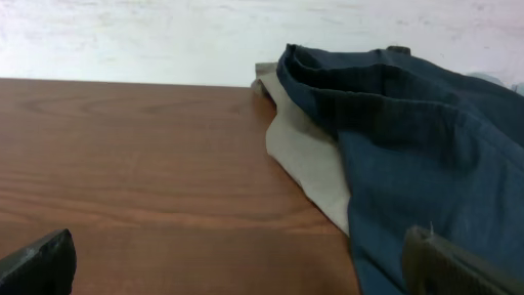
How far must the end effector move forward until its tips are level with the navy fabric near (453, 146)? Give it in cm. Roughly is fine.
14
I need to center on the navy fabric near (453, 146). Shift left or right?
right
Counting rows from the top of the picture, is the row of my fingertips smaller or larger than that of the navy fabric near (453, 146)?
larger
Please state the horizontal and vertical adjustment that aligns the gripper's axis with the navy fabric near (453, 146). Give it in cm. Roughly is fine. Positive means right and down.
(16, 4)
